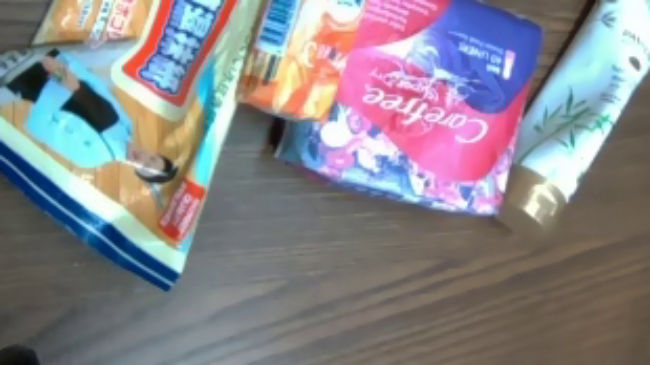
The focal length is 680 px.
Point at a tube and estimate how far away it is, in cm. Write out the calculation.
Location: (588, 89)
Edges: (548, 74), (620, 112)
Span in the image = sqrt((620 - 548)^2 + (112 - 74)^2) = 81 px
Real span: about 5.4 cm
Distance = focal length * real span / span in the image = 680 * 5.4 / 81 = 45.3 cm
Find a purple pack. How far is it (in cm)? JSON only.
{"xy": [420, 103], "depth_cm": 36.9}
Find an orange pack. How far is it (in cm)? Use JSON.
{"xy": [294, 40], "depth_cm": 31.1}
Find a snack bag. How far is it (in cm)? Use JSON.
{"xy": [126, 61], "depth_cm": 34.0}
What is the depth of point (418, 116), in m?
0.369
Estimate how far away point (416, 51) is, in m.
0.367
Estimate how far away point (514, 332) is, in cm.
47.3
